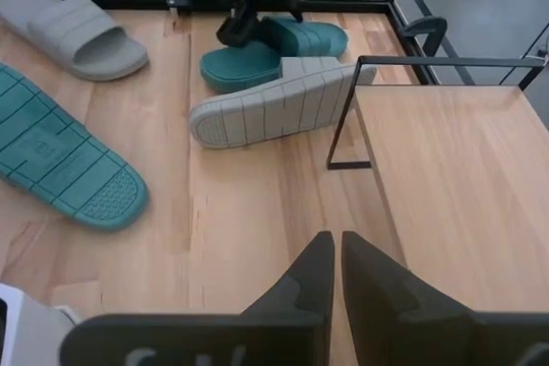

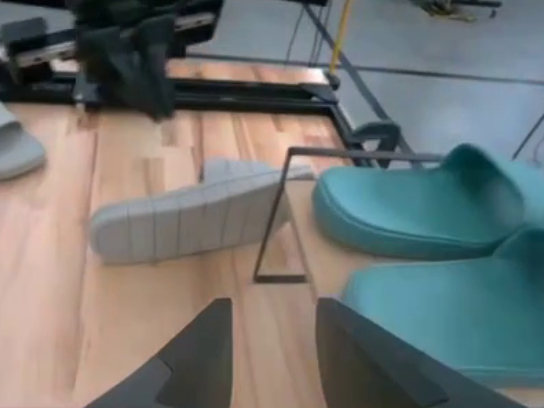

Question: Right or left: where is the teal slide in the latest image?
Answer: Right

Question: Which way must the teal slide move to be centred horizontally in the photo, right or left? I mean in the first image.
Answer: Right

